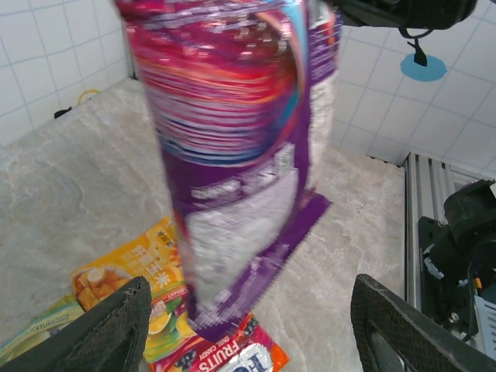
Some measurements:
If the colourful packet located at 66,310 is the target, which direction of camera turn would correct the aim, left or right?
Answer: Left
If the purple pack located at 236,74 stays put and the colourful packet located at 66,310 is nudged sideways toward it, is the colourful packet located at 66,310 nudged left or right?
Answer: Right
